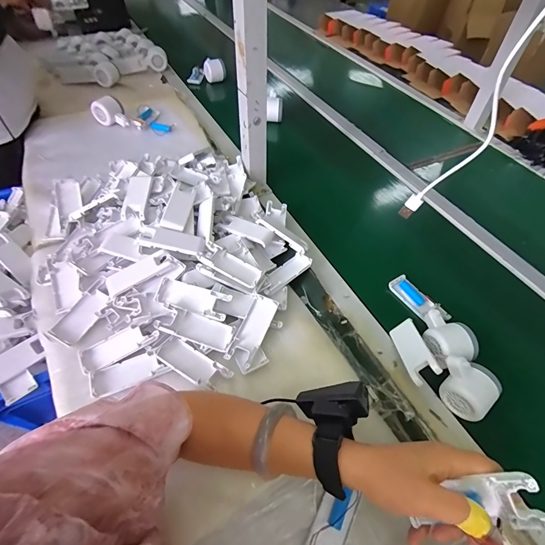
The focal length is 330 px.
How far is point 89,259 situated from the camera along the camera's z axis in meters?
0.531

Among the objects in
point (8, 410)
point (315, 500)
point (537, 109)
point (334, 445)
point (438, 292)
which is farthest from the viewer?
point (537, 109)

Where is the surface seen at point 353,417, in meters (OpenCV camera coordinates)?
(0.079, 0.142, 0.315)

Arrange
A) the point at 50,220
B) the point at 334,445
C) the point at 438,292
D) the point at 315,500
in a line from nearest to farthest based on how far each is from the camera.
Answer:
the point at 334,445 → the point at 315,500 → the point at 50,220 → the point at 438,292

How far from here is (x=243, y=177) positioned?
2.164 ft

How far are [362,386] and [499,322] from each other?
553 mm

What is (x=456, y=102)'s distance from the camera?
3.479 feet

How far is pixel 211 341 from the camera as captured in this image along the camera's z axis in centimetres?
46.6

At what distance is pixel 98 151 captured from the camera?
823mm

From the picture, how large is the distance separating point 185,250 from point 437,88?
1.045 m

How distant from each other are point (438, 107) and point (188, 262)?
0.910 m

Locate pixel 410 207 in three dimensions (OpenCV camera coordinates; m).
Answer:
(0.150, -0.070, 0.349)

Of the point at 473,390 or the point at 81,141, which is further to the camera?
the point at 81,141

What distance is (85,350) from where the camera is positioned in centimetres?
46.4

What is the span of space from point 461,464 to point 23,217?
823 millimetres

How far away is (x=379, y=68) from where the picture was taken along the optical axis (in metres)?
1.215

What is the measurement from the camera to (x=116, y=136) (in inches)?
33.19

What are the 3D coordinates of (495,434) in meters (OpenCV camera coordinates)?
(0.459, 0.334, 0.650)

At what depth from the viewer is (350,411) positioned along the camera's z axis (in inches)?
12.11

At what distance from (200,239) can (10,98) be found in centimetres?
53.4

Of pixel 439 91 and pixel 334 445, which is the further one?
pixel 439 91

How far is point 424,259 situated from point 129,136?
2.595 feet

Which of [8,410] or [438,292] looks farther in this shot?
[438,292]
